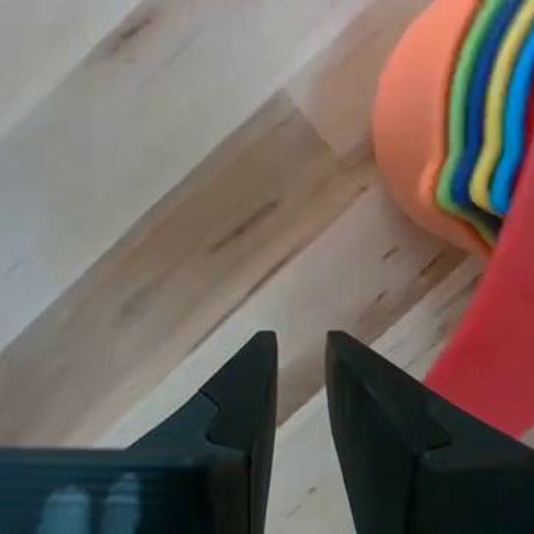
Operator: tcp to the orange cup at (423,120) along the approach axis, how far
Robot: 21 mm
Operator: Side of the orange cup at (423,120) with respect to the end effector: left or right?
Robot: right
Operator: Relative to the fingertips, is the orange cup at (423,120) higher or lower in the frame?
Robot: higher
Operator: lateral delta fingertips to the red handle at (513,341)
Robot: 49 mm to the right
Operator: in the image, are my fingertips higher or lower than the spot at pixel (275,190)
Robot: lower
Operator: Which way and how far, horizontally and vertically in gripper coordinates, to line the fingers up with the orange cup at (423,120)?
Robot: 27 mm to the right; 50 mm up
